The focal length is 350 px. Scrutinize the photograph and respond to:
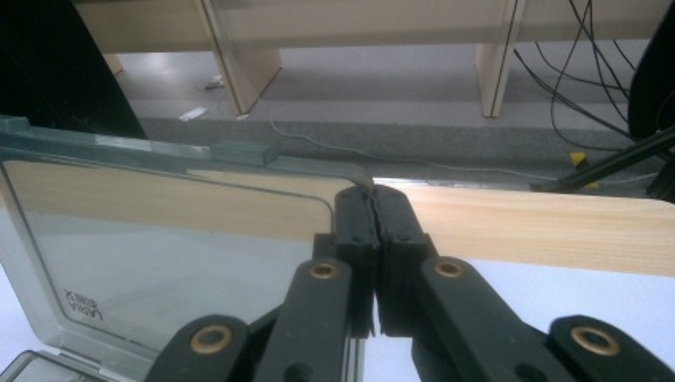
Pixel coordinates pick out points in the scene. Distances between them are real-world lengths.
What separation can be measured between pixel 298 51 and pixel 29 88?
153.4 centimetres

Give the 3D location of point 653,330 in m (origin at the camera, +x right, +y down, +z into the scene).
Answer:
(0.190, 0.084, 0.207)

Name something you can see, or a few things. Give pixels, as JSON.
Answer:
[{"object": "lid", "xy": [158, 239]}]

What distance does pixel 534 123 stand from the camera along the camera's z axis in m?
1.475

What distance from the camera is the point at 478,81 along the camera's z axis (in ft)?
5.881

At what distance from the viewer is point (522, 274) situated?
0.799 feet

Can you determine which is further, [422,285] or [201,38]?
[201,38]

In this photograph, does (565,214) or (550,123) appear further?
(550,123)

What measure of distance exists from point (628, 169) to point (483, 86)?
718 millimetres

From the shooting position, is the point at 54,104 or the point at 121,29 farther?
the point at 121,29

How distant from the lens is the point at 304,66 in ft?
7.050

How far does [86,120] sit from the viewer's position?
49.44 inches

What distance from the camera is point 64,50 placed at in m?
1.094

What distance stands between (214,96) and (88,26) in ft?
2.099

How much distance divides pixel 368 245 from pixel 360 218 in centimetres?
1.2

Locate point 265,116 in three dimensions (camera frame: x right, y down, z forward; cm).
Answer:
(-36.6, -37.8, 175.7)

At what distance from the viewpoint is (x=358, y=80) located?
194.3 cm

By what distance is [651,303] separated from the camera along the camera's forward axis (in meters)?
0.219
